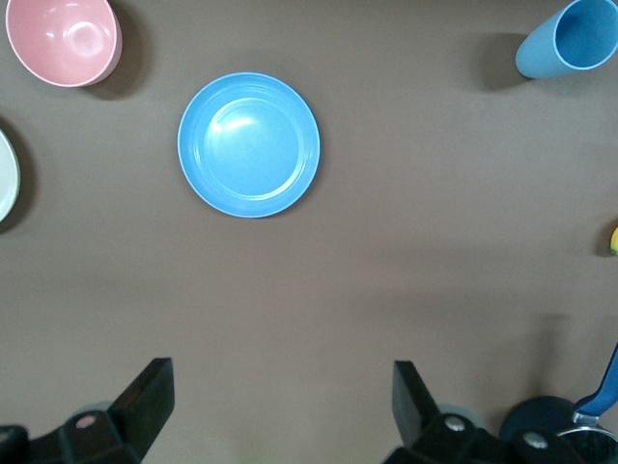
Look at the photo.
> width of the blue plate at column 247, row 134, in mm? Just the number.
198
> the depth at the pink bowl at column 68, row 41, in mm? Just the number.
502
